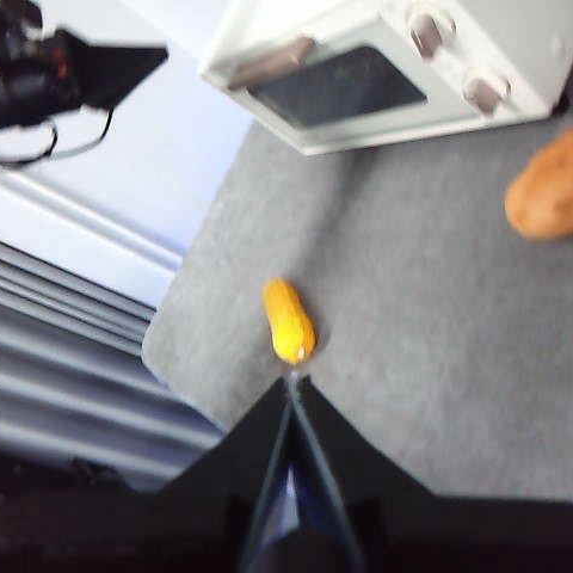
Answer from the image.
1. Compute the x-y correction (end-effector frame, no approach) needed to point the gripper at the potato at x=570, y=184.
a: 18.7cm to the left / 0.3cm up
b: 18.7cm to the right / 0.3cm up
b
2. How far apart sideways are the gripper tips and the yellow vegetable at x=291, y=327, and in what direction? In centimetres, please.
0.4cm to the left.
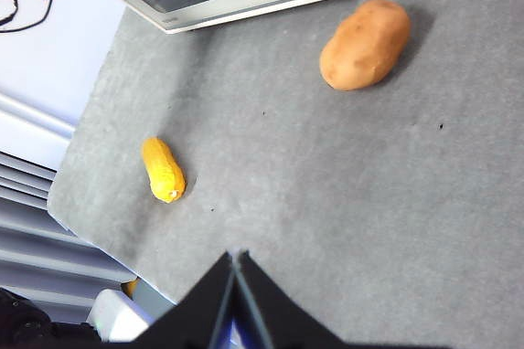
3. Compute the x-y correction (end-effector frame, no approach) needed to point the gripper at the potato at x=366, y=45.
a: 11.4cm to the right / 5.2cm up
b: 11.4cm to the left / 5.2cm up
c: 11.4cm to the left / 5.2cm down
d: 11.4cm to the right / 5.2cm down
a
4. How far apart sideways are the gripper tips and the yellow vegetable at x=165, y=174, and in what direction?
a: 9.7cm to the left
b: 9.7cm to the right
a
